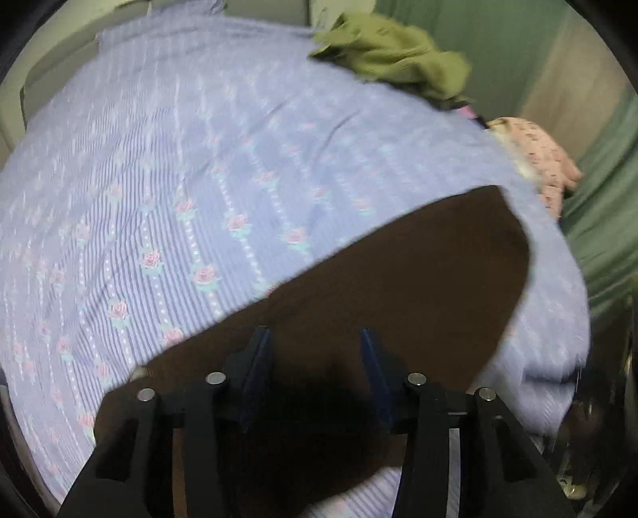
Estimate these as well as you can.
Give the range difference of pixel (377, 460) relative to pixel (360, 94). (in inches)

About -10.9 inches

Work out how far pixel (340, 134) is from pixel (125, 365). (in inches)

About 16.2 inches

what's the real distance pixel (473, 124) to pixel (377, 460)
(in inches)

About 30.5 inches

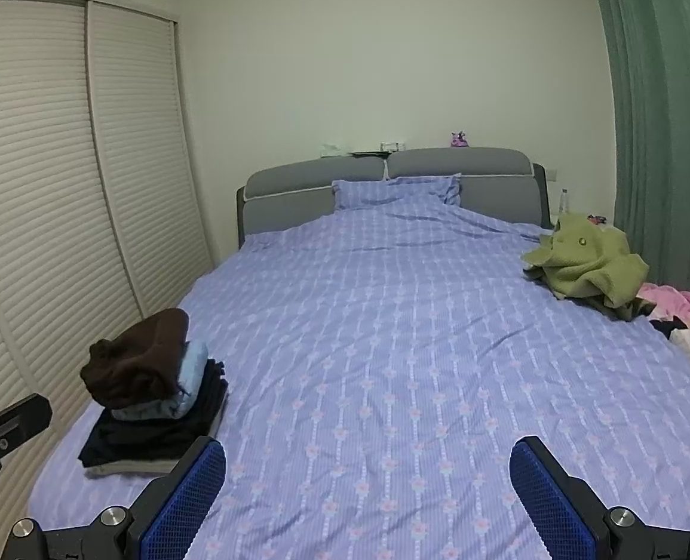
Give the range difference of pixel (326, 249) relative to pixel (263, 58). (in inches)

About -19.8 inches

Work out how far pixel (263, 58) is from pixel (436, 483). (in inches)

About 103.1 inches

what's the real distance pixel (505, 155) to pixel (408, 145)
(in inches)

About 24.4 inches

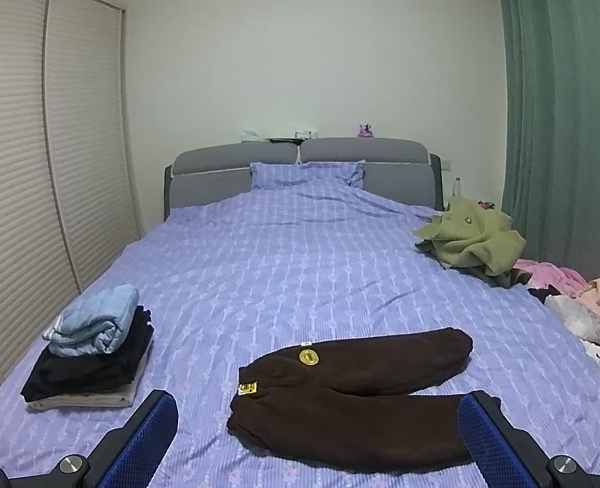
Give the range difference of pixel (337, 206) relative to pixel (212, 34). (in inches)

About -15.3 inches

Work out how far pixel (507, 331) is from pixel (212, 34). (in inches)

About 104.6 inches

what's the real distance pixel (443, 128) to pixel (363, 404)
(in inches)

About 89.8 inches

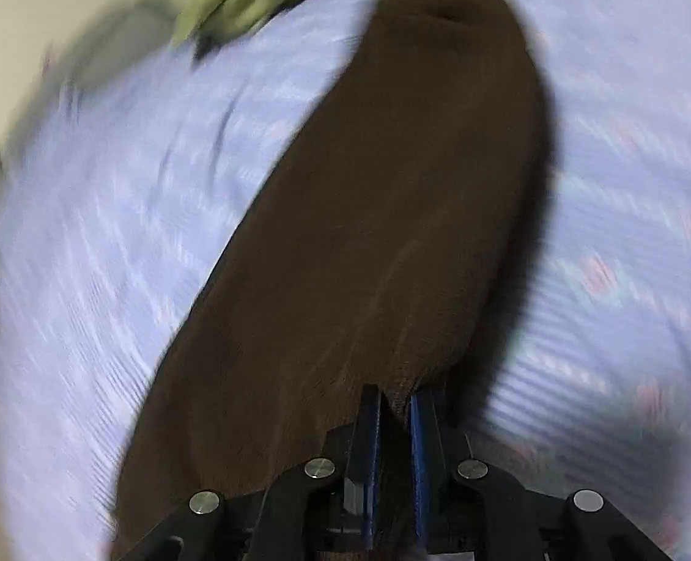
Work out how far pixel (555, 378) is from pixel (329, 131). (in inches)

About 7.8 inches

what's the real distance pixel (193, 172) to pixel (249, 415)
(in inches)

About 12.0 inches

